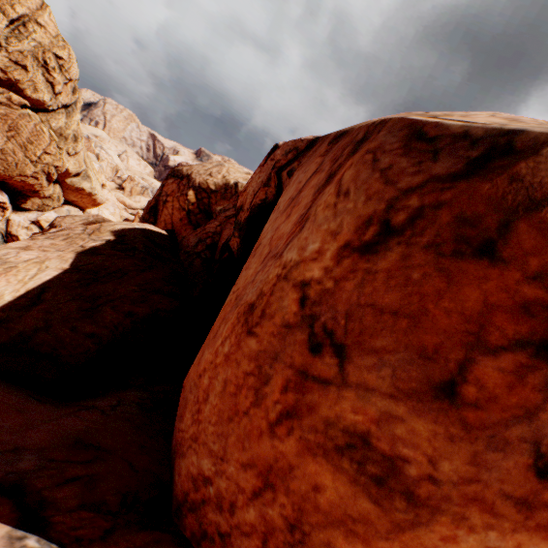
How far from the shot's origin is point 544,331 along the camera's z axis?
8.01ft

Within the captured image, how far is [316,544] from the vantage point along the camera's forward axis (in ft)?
11.1

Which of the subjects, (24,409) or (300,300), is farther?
(24,409)

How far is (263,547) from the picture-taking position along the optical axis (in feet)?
12.8

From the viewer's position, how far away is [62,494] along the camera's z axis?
16.3 feet

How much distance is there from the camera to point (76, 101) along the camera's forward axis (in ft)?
157

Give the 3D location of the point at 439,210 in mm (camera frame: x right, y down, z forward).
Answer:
(1511, -579, 2802)

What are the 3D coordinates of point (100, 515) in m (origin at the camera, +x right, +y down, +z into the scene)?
(-2.67, 3.72, 4.75)

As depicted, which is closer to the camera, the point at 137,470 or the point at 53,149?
the point at 137,470

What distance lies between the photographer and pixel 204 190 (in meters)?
21.2

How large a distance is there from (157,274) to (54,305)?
160 inches

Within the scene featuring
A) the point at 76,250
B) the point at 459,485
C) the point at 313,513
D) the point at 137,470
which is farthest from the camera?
the point at 76,250

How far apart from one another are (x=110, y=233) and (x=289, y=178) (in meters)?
10.8

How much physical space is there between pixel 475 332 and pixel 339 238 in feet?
5.59

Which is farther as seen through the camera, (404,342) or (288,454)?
(288,454)

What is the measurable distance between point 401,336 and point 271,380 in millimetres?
1930

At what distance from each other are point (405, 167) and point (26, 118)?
168ft

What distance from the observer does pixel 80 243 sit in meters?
15.0

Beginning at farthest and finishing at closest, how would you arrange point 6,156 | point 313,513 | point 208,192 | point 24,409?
point 6,156 → point 208,192 → point 24,409 → point 313,513

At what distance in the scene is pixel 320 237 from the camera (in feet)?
12.9

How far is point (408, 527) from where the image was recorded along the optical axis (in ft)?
9.79

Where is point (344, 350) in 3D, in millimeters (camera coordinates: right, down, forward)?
(776, 844, 3356)

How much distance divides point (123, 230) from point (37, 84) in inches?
1532
